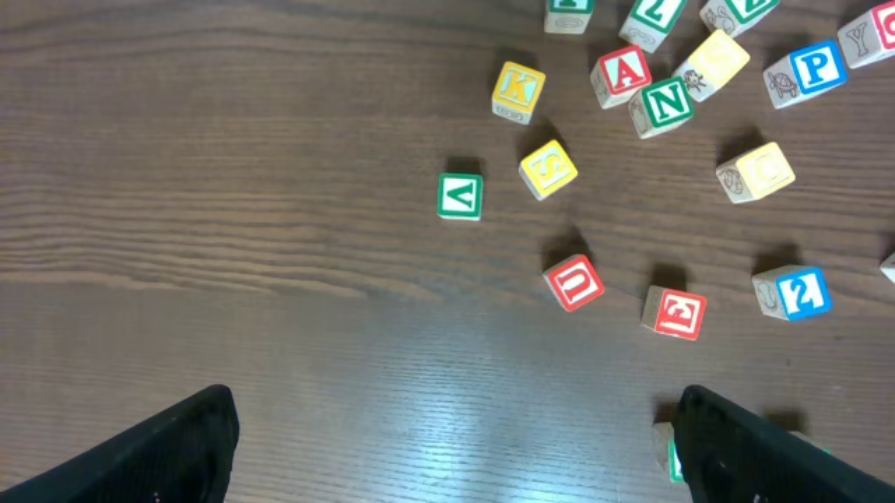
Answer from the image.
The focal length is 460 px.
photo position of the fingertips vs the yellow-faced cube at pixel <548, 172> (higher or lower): Lower
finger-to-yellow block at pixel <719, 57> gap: 323 mm
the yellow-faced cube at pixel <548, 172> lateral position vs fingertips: Right by 68 mm
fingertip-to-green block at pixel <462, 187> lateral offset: Right by 8 mm
